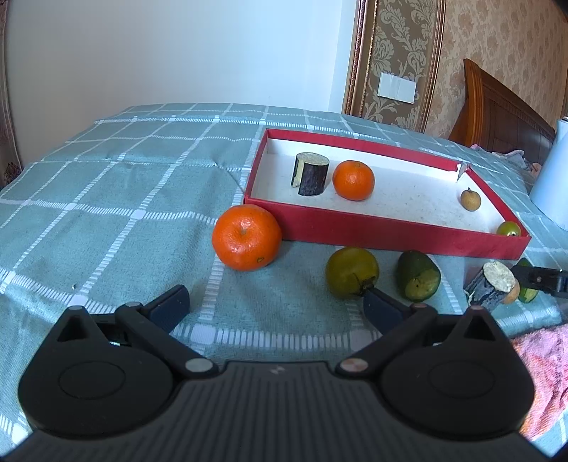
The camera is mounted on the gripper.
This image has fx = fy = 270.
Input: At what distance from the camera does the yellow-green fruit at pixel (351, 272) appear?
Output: Around 15.1 cm.
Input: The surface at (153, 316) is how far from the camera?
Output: Around 9.8 cm.
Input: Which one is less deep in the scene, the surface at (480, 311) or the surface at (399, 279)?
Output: The surface at (480, 311).
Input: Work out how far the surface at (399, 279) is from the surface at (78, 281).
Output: Around 23.2 cm.
